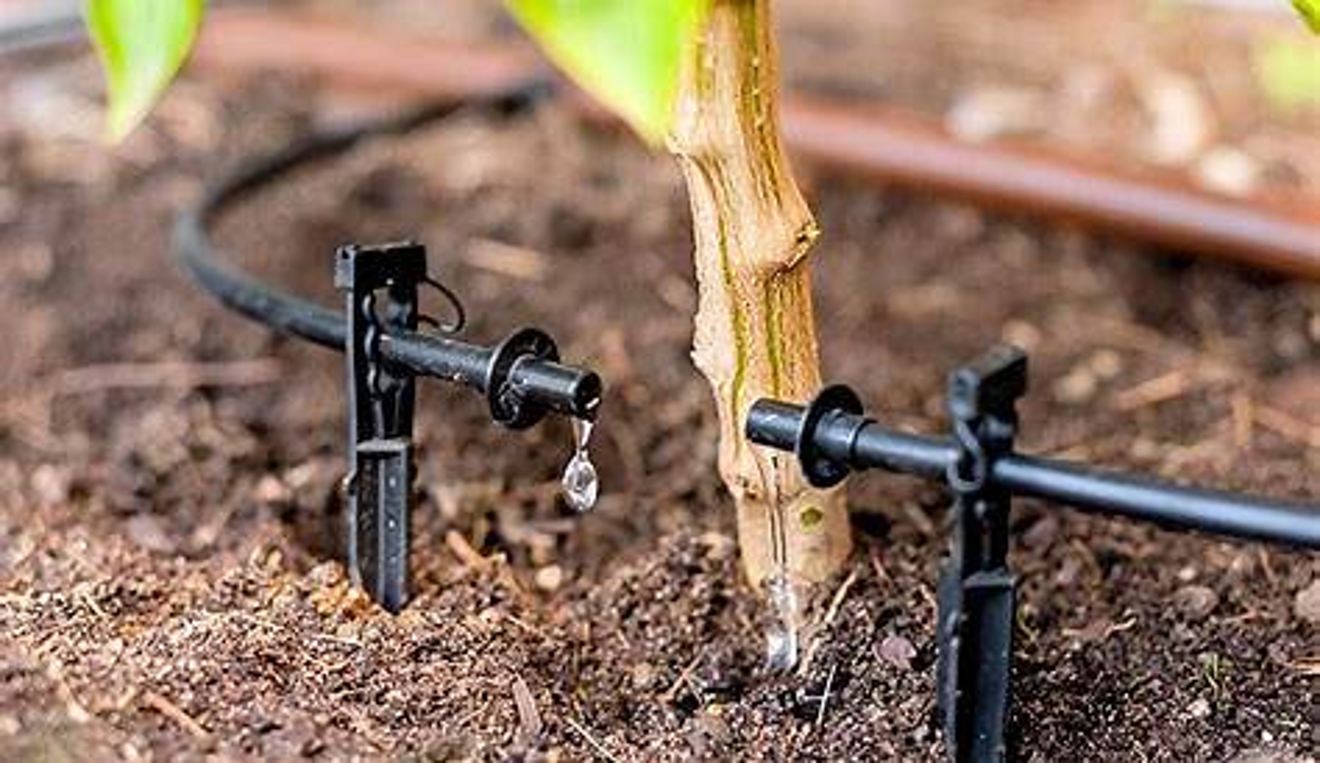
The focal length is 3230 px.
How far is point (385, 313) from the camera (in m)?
0.616
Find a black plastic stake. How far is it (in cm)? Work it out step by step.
Pixel: (380, 416)
Edge pixels: (380, 246), (385, 608)
Size in the image = sqrt((385 - 380)**2 + (608 - 246)**2) = 362 px
Actual size ~ 6.8 cm
Distance from the camera = focal length * actual size / size in the image = 3230 * 6.8 / 362 = 60.7 cm
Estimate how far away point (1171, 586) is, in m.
0.643
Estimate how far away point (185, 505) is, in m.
0.710
